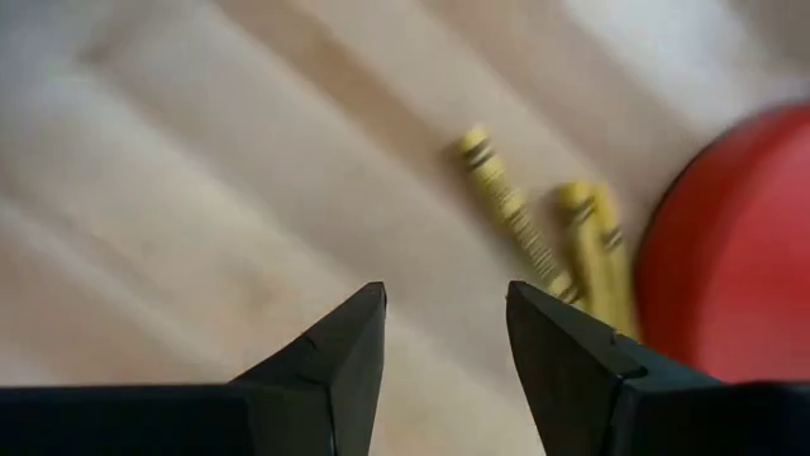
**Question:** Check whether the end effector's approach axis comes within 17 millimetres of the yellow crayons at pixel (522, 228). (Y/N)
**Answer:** N

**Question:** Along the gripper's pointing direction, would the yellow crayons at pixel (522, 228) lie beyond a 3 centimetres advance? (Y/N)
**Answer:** Y

